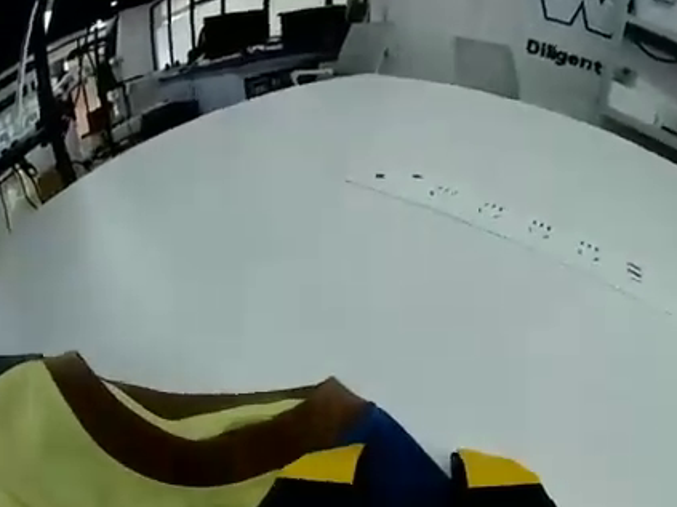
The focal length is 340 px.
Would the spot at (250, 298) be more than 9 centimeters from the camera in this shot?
yes
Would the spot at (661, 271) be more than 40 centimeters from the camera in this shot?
no
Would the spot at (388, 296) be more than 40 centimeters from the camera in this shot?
no
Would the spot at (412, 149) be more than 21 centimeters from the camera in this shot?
yes
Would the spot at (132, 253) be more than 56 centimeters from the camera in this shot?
no
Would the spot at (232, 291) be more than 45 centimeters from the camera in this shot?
no
